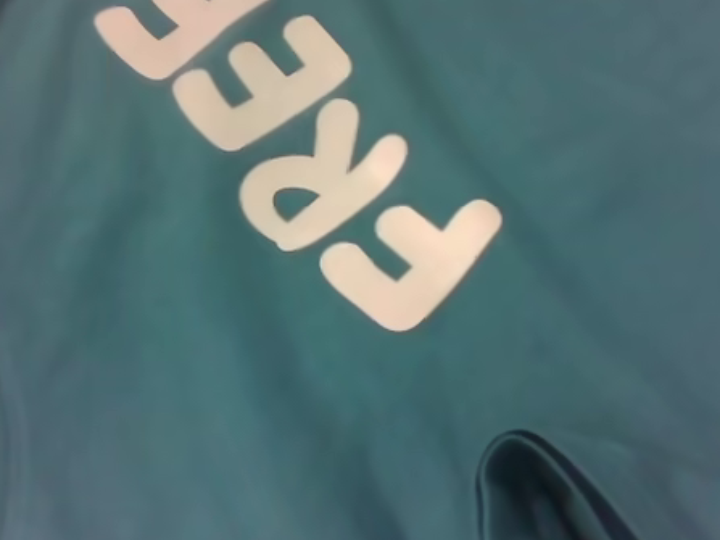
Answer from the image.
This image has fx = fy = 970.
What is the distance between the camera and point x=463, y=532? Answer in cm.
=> 24.6 cm.
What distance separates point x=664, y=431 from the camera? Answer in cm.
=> 25.6 cm.
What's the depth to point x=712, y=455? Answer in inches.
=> 9.9 in.
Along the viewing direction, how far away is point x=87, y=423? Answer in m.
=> 0.261 m.
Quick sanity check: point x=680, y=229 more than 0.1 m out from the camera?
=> Yes.
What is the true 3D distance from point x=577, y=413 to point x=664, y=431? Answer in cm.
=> 2.2 cm.
